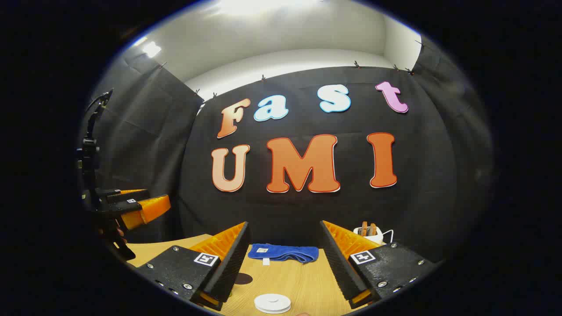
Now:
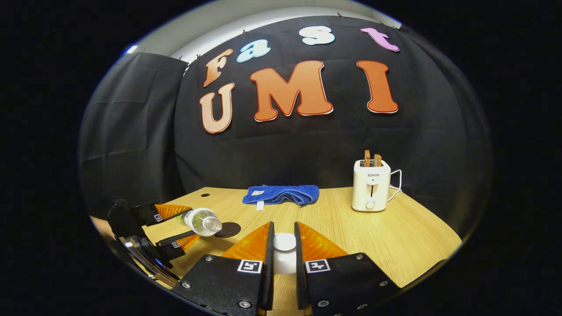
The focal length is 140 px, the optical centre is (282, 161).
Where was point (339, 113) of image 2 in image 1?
[344, 188]
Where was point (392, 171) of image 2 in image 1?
[385, 232]
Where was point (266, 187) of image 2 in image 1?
[270, 245]
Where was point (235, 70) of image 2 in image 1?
[252, 129]
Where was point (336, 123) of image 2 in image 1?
[340, 198]
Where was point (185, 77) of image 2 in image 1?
[199, 117]
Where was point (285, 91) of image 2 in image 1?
[299, 166]
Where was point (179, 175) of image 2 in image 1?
[180, 218]
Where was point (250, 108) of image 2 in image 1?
[263, 175]
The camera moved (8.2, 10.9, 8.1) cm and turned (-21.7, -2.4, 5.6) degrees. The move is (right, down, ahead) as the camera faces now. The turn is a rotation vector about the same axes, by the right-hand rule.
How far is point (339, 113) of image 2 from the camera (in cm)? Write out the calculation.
Same point in image 1: (344, 188)
Lens distortion: too large to triangulate
Estimated depth ≈ 48.1 cm
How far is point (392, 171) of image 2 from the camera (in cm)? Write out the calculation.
Same point in image 1: (385, 232)
Lens distortion: too large to triangulate
Estimated depth ≈ 46.0 cm
